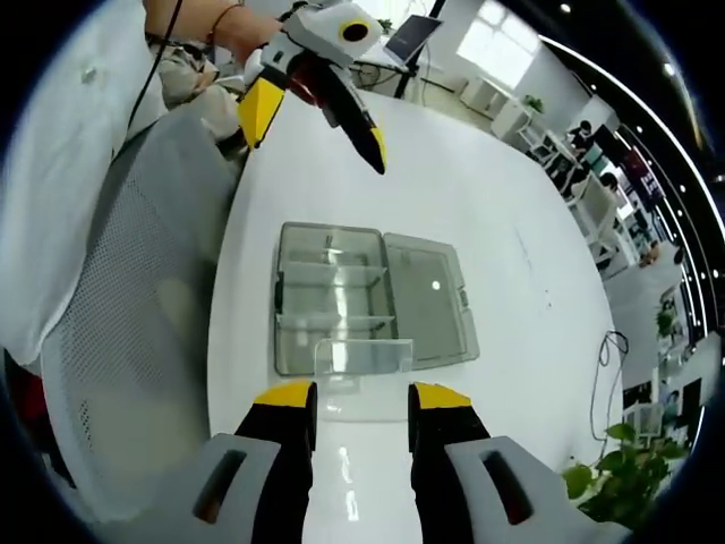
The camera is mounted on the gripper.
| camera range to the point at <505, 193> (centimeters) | 53.9 |
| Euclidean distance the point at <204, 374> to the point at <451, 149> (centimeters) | 70.7 |
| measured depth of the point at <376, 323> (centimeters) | 25.0 |
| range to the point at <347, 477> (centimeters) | 18.8 |
